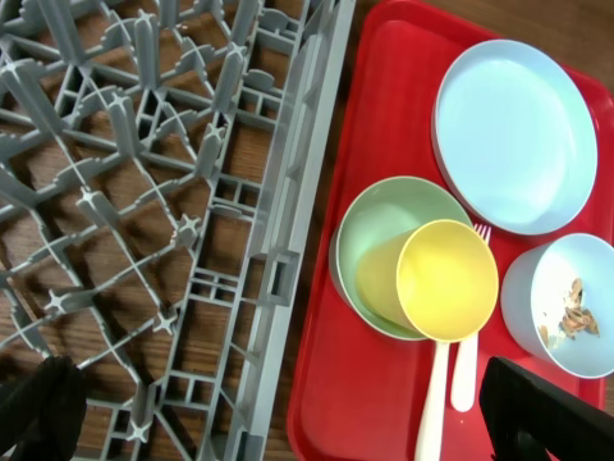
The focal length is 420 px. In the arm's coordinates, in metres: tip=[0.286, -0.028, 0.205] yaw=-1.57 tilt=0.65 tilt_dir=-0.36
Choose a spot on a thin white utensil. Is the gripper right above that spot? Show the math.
Thin white utensil: pixel (463, 386)
Spot straight below the gripper: (203, 319)
Offset right in the image ≈ 0.218 m
Offset up in the image ≈ -0.055 m
Image right, in the arm's axes = (cos(yaw), sin(yaw)) = (cos(-1.57), sin(-1.57)) = (0.001, -1.000)
Image up, in the arm's axes = (-sin(yaw), cos(yaw)) = (1.000, 0.001)
Move = offset right × image right + offset up × image up = 0.218 × (0.001, -1.000) + (-0.055) × (1.000, 0.001) = (-0.055, -0.218) m
Target = tip + move = (0.286, -0.028) + (-0.055, -0.218) = (0.231, -0.246) m
Distance to move = √((-0.055)² + (-0.218)²) = 0.225 m
Lined up (within 0.02 m)? 0.225 ≥ 0.02, so no
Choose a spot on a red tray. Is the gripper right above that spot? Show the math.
Red tray: pixel (363, 370)
Spot straight below the gripper: (203, 319)
Offset right in the image ≈ 0.130 m
Offset up in the image ≈ -0.041 m
Image right, in the arm's axes = (cos(yaw), sin(yaw)) = (cos(-1.57), sin(-1.57)) = (0.001, -1.000)
Image up, in the arm's axes = (-sin(yaw), cos(yaw)) = (1.000, 0.001)
Move = offset right × image right + offset up × image up = 0.130 × (0.001, -1.000) + (-0.041) × (1.000, 0.001) = (-0.041, -0.130) m
Target = tip + move = (0.286, -0.028) + (-0.041, -0.130) = (0.245, -0.158) m
Distance to move = √((-0.041)² + (-0.130)²) = 0.136 m
Lined up (within 0.02 m)? 0.136 ≥ 0.02, so no
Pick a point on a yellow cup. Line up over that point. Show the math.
Yellow cup: pixel (429, 273)
Spot straight below the gripper: (203, 319)
Offset right in the image ≈ 0.168 m
Offset up in the image ≈ 0.037 m
Image right, in the arm's axes = (cos(yaw), sin(yaw)) = (cos(-1.57), sin(-1.57)) = (0.001, -1.000)
Image up, in the arm's axes = (-sin(yaw), cos(yaw)) = (1.000, 0.001)
Move = offset right × image right + offset up × image up = 0.168 × (0.001, -1.000) + 0.037 × (1.000, 0.001) = (0.037, -0.168) m
Target = tip + move = (0.286, -0.028) + (0.037, -0.168) = (0.323, -0.196) m
Distance to move = √(0.037² + (-0.168)²) = 0.172 m
Lined up to begin with (within 0.02 m)? 0.172 ≥ 0.02, so no
